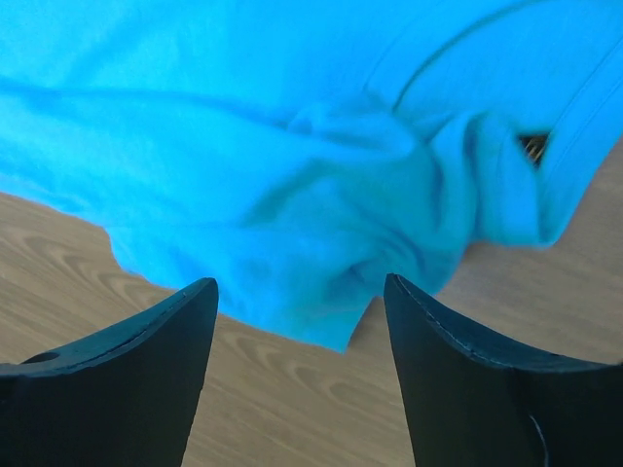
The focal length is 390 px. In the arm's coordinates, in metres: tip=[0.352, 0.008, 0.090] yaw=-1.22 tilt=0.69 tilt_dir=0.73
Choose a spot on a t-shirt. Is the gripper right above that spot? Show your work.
T-shirt: pixel (292, 175)
Where the gripper would land: (328, 254)
Error right in the image ~ -0.017 m
Error up in the image ~ 0.039 m
Image right, in the arm's axes = (cos(yaw), sin(yaw)) = (cos(-1.22), sin(-1.22)) = (0.344, -0.939)
Image up, in the arm's axes = (-sin(yaw), cos(yaw)) = (0.939, 0.344)
Move = error right * image right + error up * image up = -0.017 * (0.344, -0.939) + 0.039 * (0.939, 0.344) = (0.031, 0.029) m
New position = tip + move = (0.352, 0.008) + (0.031, 0.029) = (0.383, 0.037) m
Distance to move = sqrt(0.031**2 + 0.029**2) = 0.042 m
Lined up (within 0.02 m)? 0.042 >= 0.02, so no
